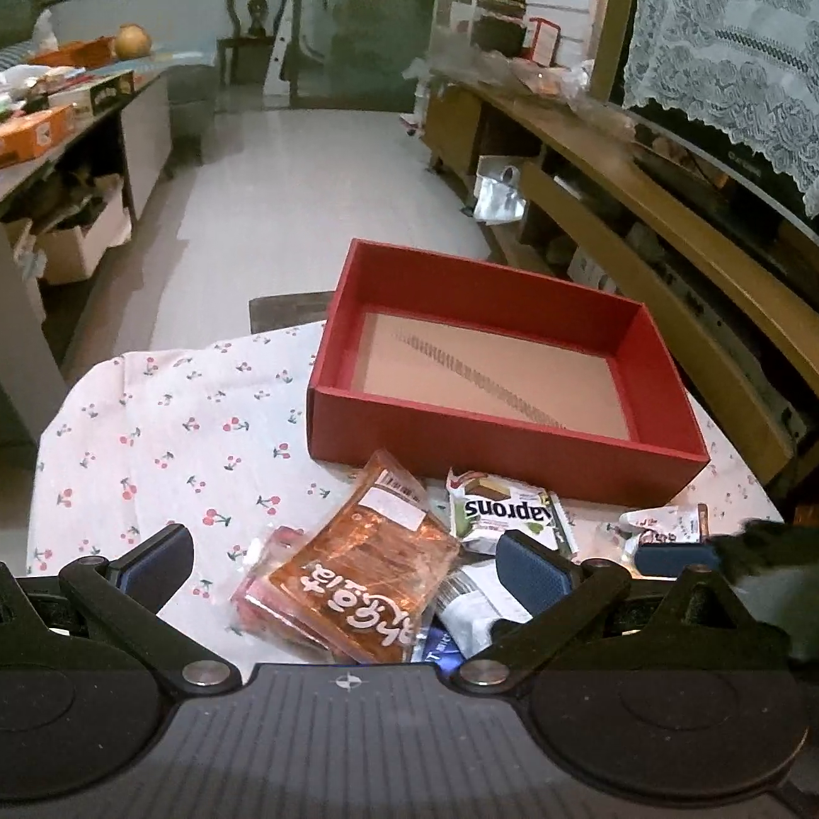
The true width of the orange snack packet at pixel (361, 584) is 6.5 cm.
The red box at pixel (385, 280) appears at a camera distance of 40.2 cm.
